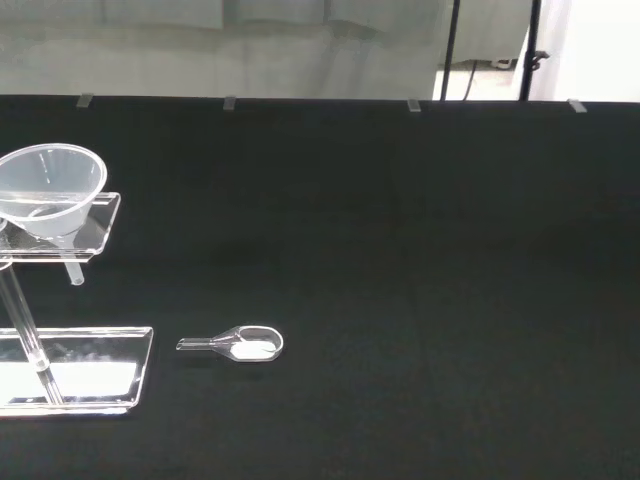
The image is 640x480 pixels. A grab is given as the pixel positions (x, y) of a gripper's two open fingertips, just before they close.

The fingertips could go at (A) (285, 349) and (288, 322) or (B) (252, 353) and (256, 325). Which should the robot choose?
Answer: B

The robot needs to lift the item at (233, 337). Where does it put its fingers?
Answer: [[205, 342], [289, 347]]

